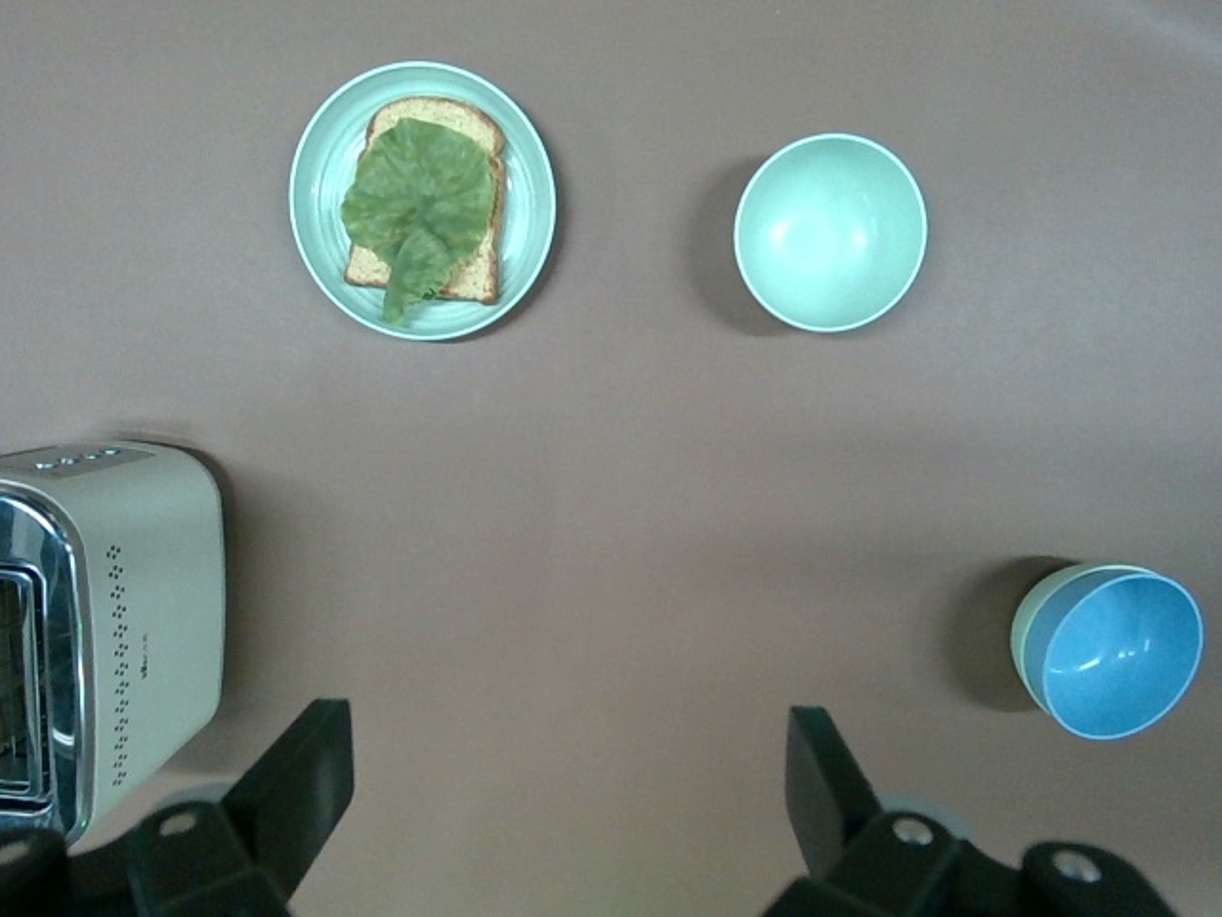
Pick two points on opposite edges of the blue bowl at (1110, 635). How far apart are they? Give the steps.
Physical size: about 13.5 cm
Edge pixels: (1107, 564), (1107, 738)
Size in the image = 738 - 564 = 174 px
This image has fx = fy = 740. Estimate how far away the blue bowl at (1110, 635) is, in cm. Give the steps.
Distance = focal length * physical size / size in the image = 740 * 13.5 / 174 = 57.4 cm
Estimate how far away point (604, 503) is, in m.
0.605
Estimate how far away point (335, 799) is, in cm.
14.4
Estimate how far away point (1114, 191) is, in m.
0.561
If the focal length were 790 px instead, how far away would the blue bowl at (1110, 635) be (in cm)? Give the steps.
Distance = focal length * physical size / size in the image = 790 * 13.5 / 174 = 61.3 cm
